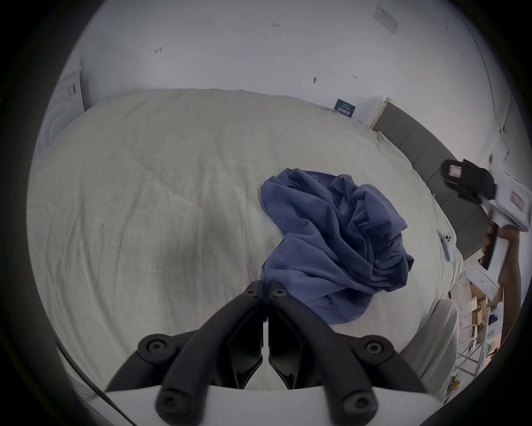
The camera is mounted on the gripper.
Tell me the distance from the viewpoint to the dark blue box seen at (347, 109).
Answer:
91.7 centimeters
